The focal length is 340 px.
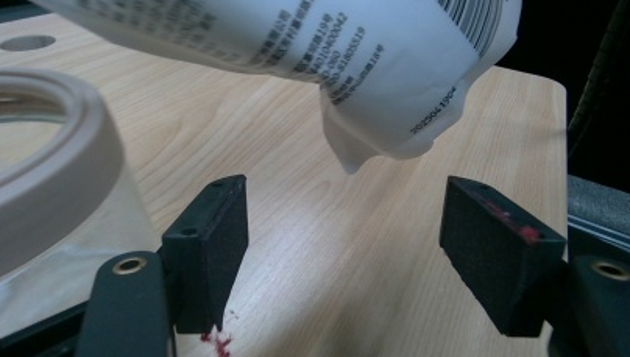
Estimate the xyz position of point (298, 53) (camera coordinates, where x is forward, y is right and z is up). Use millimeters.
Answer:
(82, -4, 30)

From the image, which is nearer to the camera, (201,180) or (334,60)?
(334,60)

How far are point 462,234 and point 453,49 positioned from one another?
0.052 meters

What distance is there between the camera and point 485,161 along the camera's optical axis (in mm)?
239

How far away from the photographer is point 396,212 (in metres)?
0.195

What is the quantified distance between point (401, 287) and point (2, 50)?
0.440 metres

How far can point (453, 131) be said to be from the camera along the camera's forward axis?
26.7 centimetres

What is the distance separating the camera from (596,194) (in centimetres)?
119.4

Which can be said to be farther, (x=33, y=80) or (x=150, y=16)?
(x=33, y=80)

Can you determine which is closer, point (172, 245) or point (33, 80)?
point (172, 245)

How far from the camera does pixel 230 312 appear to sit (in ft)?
0.472

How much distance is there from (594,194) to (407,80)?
1.463m

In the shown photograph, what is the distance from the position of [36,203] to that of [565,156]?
0.306 m

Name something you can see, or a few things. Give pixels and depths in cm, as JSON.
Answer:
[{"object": "cup", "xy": [52, 164], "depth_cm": 7.2}]

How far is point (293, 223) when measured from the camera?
0.185 metres

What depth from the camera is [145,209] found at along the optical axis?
0.611ft

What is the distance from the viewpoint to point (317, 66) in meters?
0.086

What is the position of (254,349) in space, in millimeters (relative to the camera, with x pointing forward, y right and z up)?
(133, -24, -68)
